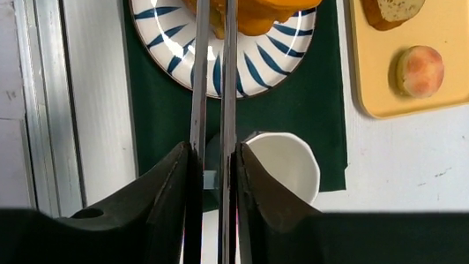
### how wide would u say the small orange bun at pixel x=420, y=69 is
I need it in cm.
Around 5.7 cm.

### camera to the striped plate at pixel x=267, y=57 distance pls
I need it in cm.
Around 37.7 cm.

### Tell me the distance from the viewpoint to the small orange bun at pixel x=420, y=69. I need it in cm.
Around 42.4 cm.

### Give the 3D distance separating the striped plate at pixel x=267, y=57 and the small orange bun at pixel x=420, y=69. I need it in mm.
Around 200 mm.

